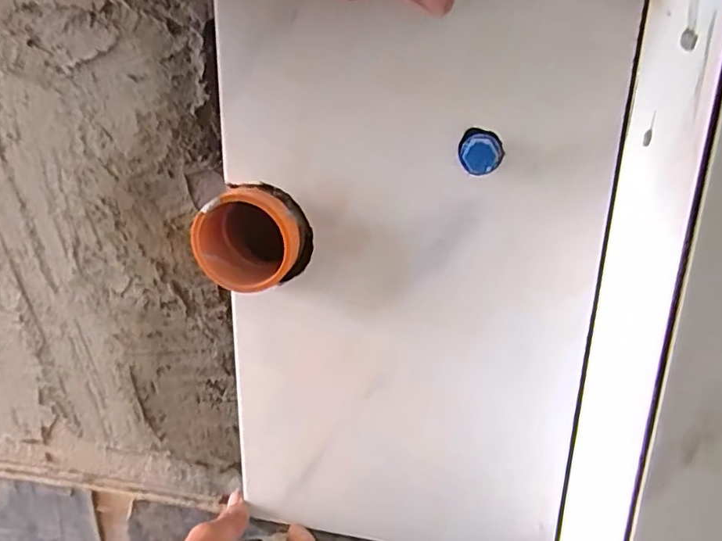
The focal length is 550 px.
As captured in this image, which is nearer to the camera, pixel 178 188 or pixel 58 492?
pixel 178 188

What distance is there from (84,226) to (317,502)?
28.3 centimetres

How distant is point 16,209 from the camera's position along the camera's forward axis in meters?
0.449

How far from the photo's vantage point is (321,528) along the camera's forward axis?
449mm

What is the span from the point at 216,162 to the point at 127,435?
26.1cm

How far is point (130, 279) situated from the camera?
44.2cm

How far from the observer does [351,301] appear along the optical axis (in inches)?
15.14

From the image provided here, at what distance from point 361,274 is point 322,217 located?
0.153 feet

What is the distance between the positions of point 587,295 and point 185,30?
1.022 feet

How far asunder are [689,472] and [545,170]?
0.175m

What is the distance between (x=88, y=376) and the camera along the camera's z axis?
48.2cm

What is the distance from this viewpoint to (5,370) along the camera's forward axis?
1.639ft

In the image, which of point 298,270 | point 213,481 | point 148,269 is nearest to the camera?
point 298,270

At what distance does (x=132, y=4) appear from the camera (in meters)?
0.377

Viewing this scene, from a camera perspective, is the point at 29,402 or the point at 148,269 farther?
the point at 29,402

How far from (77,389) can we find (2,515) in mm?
154

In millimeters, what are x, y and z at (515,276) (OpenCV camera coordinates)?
(100, 4, 346)

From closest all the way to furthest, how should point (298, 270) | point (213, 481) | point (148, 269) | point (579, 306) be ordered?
point (579, 306)
point (298, 270)
point (148, 269)
point (213, 481)

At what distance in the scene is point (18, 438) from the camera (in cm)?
52.3

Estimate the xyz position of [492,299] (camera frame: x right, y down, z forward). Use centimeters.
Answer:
(8.7, 1.9, 35.6)

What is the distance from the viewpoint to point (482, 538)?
1.347 ft

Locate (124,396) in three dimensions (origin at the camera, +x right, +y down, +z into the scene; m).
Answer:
(-0.198, 0.107, 0.479)

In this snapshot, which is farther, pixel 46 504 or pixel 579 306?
pixel 46 504
